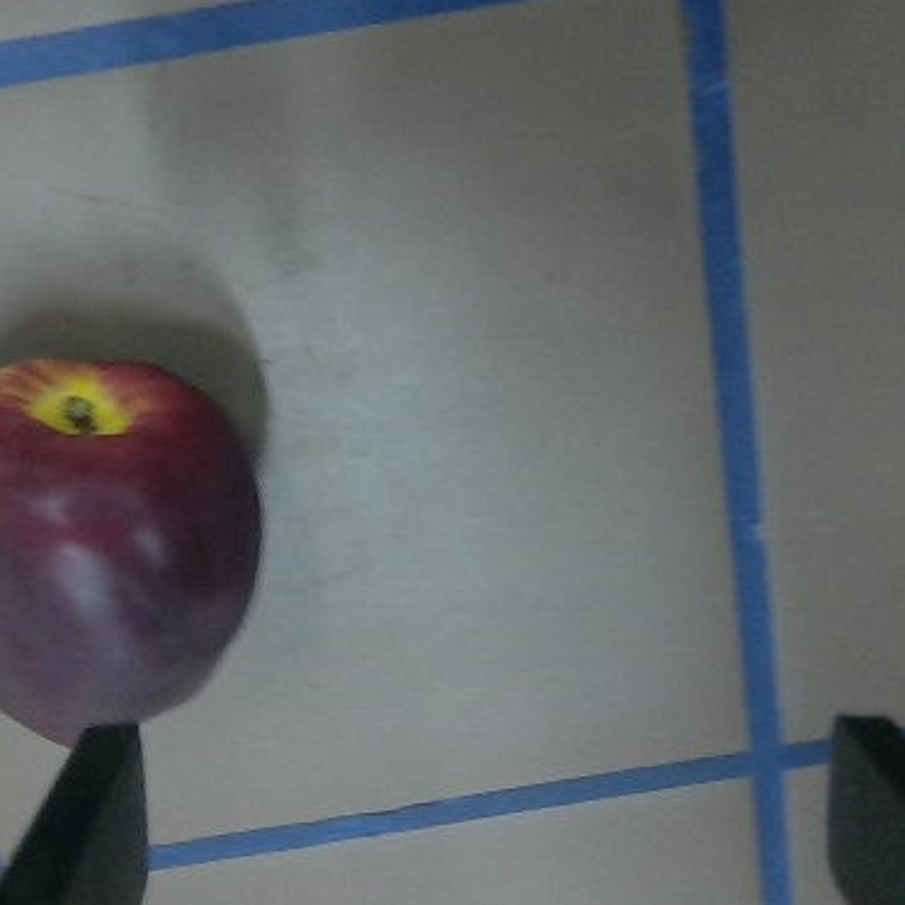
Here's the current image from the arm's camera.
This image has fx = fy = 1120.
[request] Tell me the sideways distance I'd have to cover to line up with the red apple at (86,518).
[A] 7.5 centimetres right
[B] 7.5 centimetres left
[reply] B
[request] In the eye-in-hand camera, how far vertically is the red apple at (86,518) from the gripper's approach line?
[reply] 1.4 centimetres up.
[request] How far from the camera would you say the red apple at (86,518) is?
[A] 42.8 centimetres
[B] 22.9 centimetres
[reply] B
